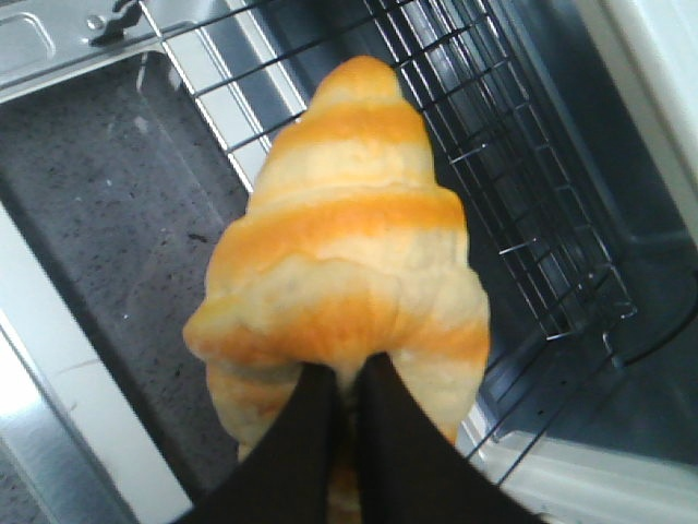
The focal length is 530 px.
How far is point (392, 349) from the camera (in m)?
0.117
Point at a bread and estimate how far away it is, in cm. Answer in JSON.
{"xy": [343, 268], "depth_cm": 11.2}
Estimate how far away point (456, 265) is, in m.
0.126
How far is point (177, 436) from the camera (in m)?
0.243
